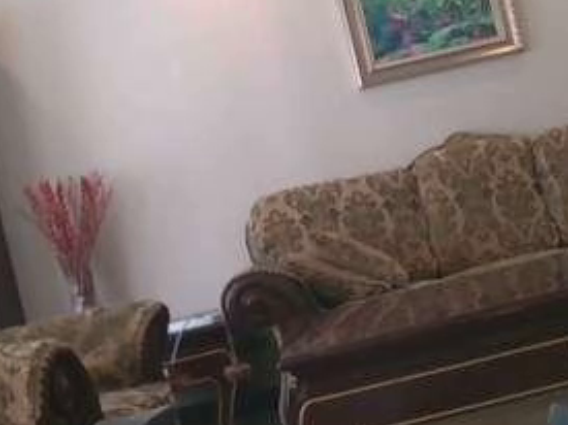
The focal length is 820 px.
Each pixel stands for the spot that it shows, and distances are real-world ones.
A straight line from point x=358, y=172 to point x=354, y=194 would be 0.31 metres long.
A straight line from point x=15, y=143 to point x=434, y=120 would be 1.94 metres long.
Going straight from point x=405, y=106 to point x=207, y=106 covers 0.92 metres.
